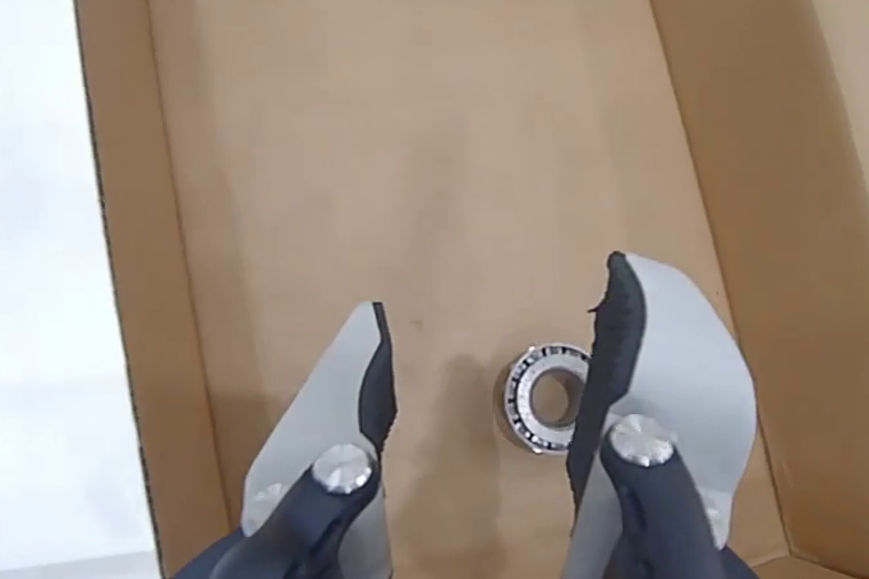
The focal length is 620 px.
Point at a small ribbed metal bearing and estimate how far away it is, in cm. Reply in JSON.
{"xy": [541, 395], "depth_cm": 22.1}
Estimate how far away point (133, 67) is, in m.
0.192
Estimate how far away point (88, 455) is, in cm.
20.1
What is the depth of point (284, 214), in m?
0.218
